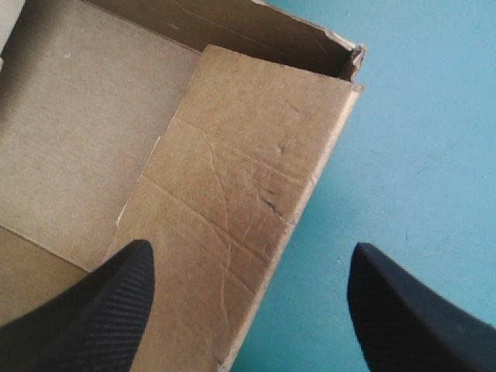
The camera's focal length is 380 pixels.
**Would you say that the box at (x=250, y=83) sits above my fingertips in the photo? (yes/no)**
yes

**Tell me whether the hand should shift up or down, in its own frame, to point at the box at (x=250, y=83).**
up

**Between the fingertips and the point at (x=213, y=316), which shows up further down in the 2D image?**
the point at (x=213, y=316)

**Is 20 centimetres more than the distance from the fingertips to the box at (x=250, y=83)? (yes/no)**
yes

